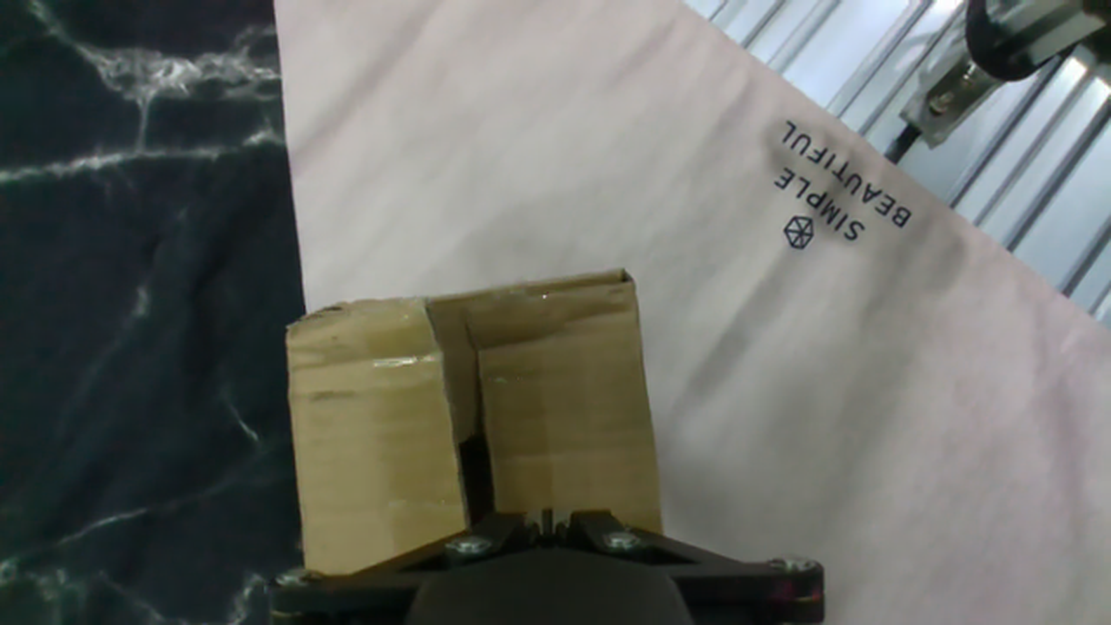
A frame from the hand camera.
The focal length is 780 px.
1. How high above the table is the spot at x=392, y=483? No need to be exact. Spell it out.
sixteen centimetres
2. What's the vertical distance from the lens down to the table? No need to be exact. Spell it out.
forty centimetres
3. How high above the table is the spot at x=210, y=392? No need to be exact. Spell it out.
zero centimetres
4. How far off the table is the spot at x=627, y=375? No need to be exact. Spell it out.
fourteen centimetres
